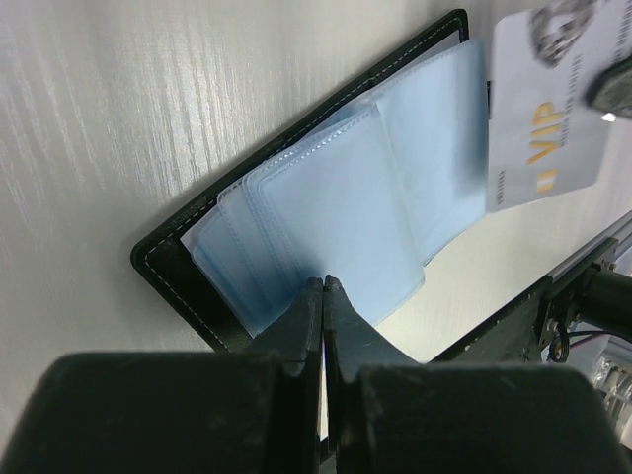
what is distance of the credit card near (548, 109) to the camera
A rough figure will do. The distance from the camera to the credit card near (548, 109) is 156 millimetres.
What's the distance between point (577, 343) and the credit card near (548, 109)? A rough figure will do. In the real scene, point (577, 343) and the credit card near (548, 109) are separated by 448 millimetres, point to point.
How far off is point (577, 343) from whoever took this picture? A rough figure will do. Seen from the camera, point (577, 343) lies at a depth of 488 millimetres.
